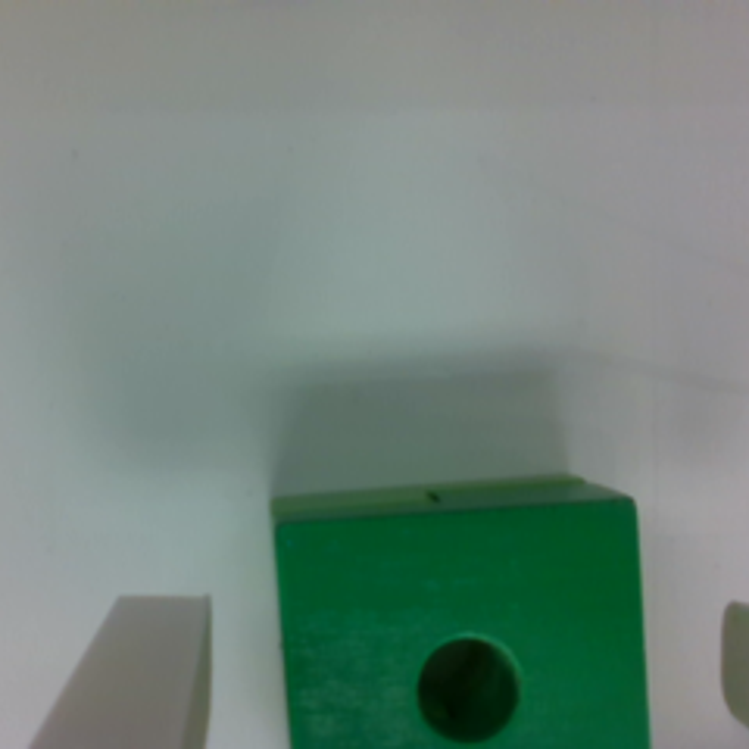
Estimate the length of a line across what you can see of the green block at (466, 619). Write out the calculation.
Actual size ≈ 5.9 cm
Endpoints: (283, 629), (642, 610)
Size in the image = √((642 − 283)² + (629 − 610)²) = 360 px
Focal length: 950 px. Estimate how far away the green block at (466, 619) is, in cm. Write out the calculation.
Depth = focal length × actual size / size in the image = 950 × 5.9 / 360 = 15.6 cm
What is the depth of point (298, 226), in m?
0.18
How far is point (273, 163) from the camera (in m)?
0.18
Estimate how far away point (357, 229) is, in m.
0.18
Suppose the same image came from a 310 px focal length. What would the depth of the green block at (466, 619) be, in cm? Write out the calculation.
Depth = focal length × actual size / size in the image = 310 × 5.9 / 360 = 5.1 cm
